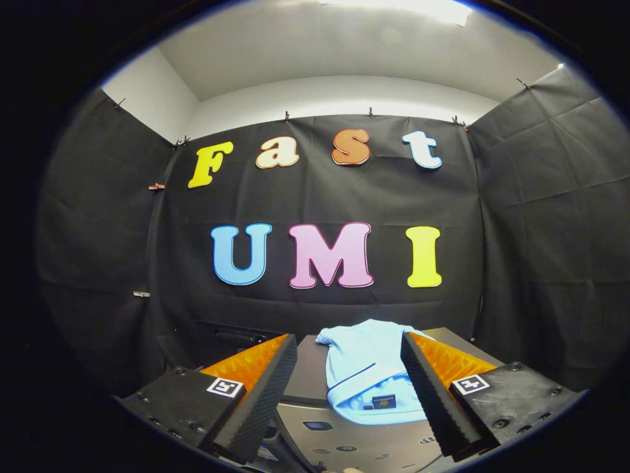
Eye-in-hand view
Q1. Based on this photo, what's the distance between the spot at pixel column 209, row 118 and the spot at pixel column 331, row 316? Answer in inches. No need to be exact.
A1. 71 in

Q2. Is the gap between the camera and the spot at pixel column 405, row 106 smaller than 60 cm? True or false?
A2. False

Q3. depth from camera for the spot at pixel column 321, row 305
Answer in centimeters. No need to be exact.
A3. 85 cm

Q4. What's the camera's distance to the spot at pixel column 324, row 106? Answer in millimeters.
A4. 1139 mm

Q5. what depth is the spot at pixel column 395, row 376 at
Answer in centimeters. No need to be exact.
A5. 24 cm

